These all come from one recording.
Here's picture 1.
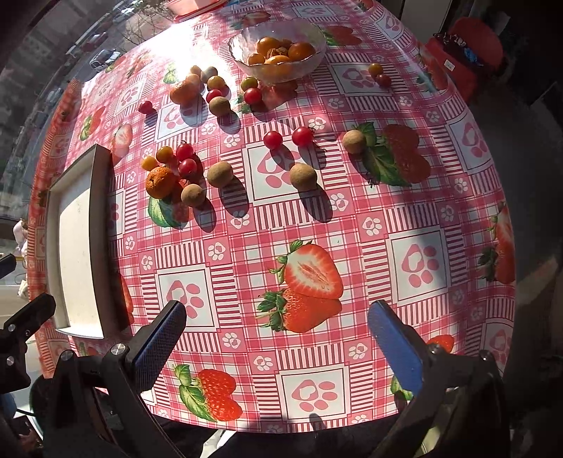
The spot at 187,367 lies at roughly 21.1 centimetres from the camera.
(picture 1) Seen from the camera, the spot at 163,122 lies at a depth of 24.9 centimetres.
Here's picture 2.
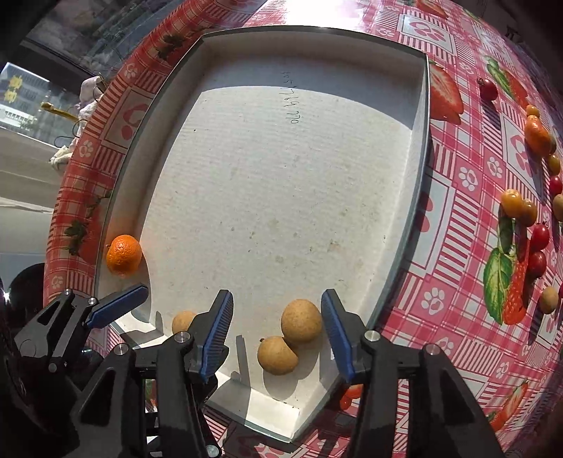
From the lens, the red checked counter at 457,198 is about 11.2 centimetres away.
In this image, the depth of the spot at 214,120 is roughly 15.8 centimetres.
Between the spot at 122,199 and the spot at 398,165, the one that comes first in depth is the spot at 398,165.
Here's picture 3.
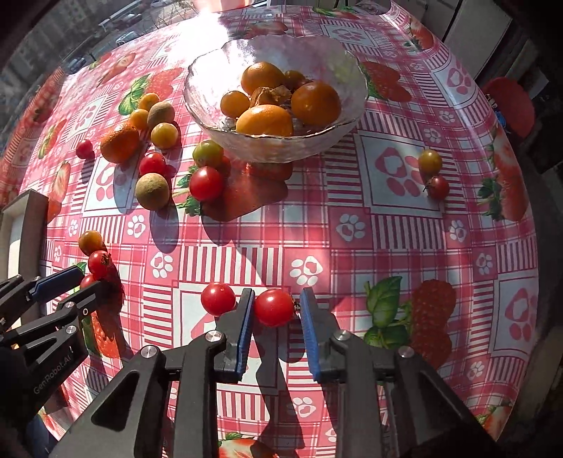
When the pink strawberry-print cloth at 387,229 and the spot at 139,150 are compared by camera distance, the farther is the spot at 139,150.
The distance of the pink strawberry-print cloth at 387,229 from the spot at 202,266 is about 12.8 centimetres.
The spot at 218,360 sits 6.9 centimetres from the camera.
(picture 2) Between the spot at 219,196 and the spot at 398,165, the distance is 12.8 centimetres.
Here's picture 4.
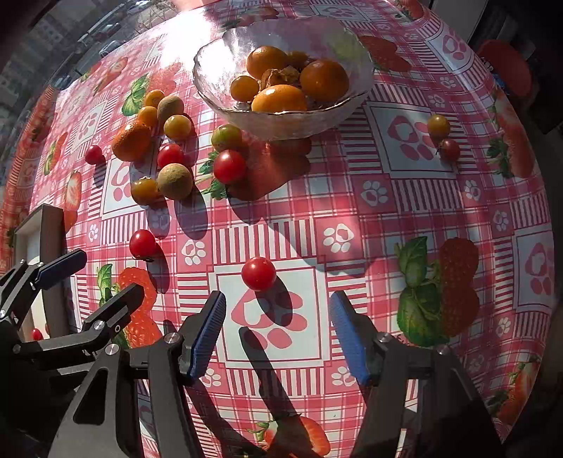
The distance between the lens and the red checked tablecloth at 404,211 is 13.1 centimetres.
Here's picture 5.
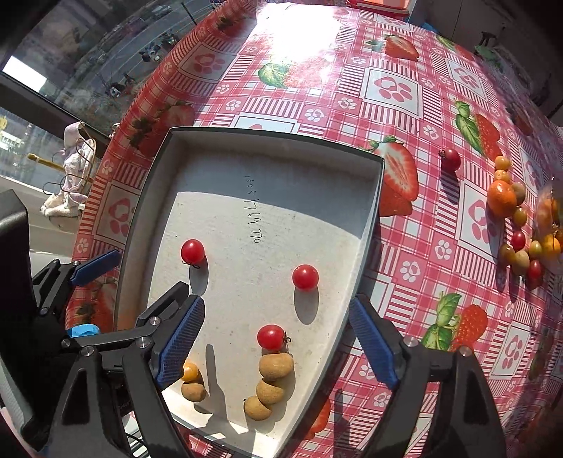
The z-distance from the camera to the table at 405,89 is 17.8 centimetres.
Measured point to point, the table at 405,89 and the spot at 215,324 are 33.5 centimetres apart.
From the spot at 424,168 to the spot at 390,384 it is 19.4 centimetres.
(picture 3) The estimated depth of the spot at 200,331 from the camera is 12.7 centimetres.
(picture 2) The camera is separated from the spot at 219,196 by 15.1 centimetres.
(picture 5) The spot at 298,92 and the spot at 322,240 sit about 17.0 centimetres from each other.
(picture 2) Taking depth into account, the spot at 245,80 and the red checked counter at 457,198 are 19.8 centimetres apart.
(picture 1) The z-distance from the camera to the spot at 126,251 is 23.7 centimetres.
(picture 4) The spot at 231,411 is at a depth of 12.8 centimetres.
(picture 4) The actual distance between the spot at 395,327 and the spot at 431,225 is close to 7.6 centimetres.
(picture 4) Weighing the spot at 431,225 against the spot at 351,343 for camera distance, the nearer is the spot at 351,343.
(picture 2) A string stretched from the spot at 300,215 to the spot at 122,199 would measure 15.4 centimetres.
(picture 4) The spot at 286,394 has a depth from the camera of 12.6 centimetres.
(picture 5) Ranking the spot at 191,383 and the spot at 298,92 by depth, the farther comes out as the spot at 298,92.
